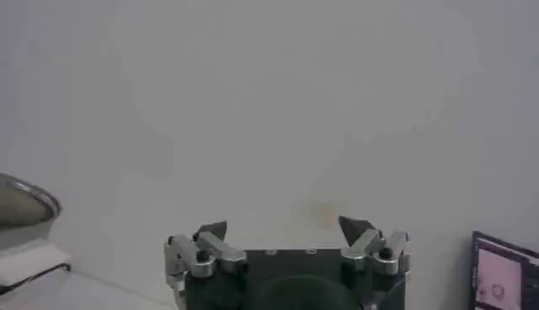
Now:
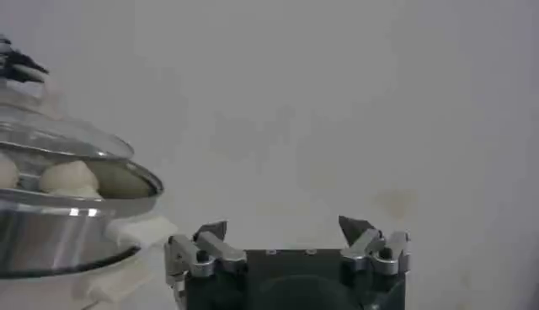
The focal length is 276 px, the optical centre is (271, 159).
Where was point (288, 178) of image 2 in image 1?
[219, 193]
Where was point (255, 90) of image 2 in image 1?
[184, 105]
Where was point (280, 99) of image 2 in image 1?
[208, 114]
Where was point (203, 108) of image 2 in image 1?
[129, 123]
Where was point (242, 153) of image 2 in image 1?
[172, 169]
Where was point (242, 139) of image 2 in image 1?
[171, 154]
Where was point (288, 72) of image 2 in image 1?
[216, 86]
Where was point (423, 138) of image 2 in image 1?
[347, 150]
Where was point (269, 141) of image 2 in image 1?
[199, 156]
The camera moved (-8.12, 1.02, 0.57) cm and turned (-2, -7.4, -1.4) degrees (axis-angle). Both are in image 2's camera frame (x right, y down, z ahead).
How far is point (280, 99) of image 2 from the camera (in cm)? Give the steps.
In image 1: (208, 114)
Lens distortion: small
Without the rotation = (208, 114) rotated by (2, 7.4, 1.4) degrees = (246, 104)
Disparity in x = 246 - 280 = -34 px
Pixels from centre = 246 - 271 = -25 px
Depth = (focal length × move right - pixels from centre × move ahead) / disparity = (276 × (-8.12) - (-25) × 0.57) / (-34) = (-2241.12 - (-14.25)) / (-34) = -2226.87 / (-34) = 65.5 cm
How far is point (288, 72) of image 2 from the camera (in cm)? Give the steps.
In image 1: (216, 86)
Lens distortion: small
Without the rotation = (216, 86) rotated by (2, 7.4, 1.4) degrees = (254, 76)
Disparity in x = 254 - 288 = -34 px
Pixels from centre = 254 - 271 = -17 px
Depth = (focal length × move right - pixels from centre × move ahead) / disparity = (276 × (-8.12) - (-17) × 0.57) / (-34) = (-2241.12 - (-9.69)) / (-34) = -2231.43 / (-34) = 65.6 cm
